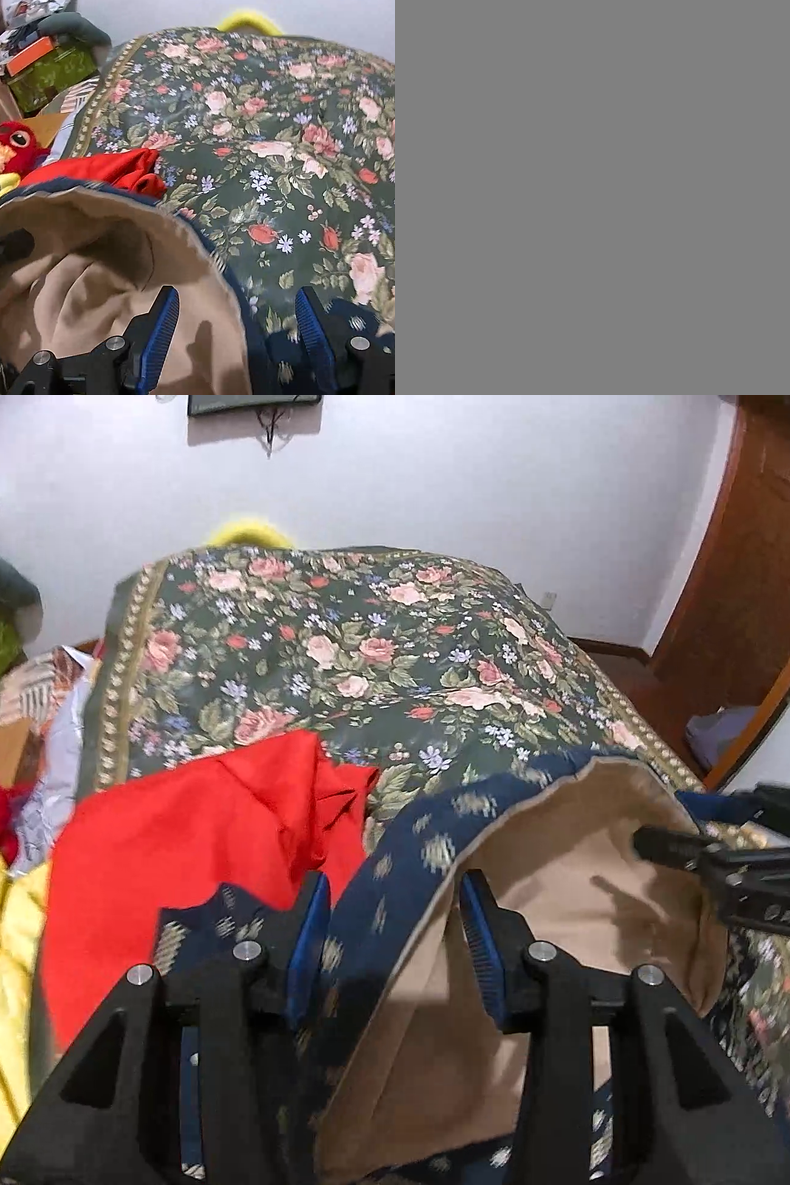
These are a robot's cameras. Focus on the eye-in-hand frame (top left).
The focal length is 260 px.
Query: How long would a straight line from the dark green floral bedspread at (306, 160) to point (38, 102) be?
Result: about 164.8 centimeters
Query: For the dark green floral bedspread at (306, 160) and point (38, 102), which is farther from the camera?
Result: point (38, 102)
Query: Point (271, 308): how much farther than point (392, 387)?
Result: about 13.7 centimeters
